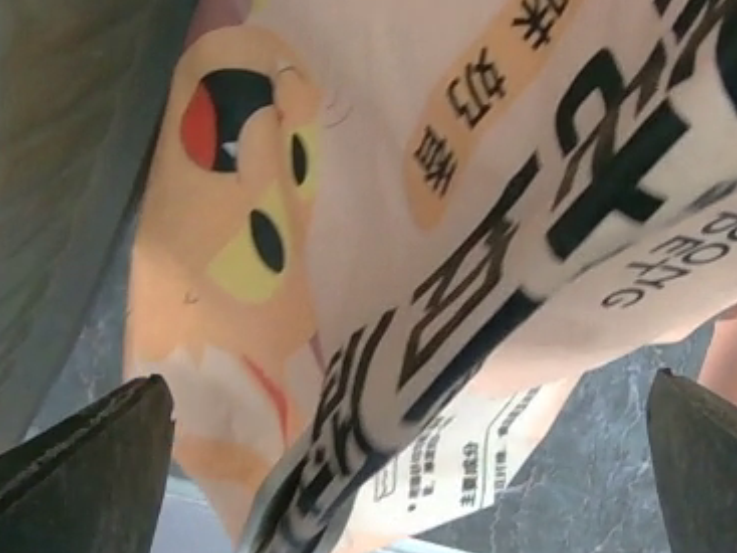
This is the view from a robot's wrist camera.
Estimate the camera's range to the spot at (559, 487). (in cm) Format: JSON
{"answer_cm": 36}
Tell me: the spot at (139, 3) or the spot at (450, 276), which is nearer the camera? Format: JSON
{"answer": "spot at (450, 276)"}
Checking: how far is the spot at (109, 314) from my camera right now (cm)? Format: JSON
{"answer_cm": 33}
What's the 3D distance the spot at (559, 487) to the spot at (153, 423) (cm)? Format: JSON
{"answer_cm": 25}
For the log: distance between the spot at (346, 423) and the spot at (683, 320) (cm)? Format: JSON
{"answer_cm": 8}
Depth-wise, which is further back, the spot at (346, 423) or the spot at (683, 320)? Format: JSON
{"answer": "spot at (683, 320)"}
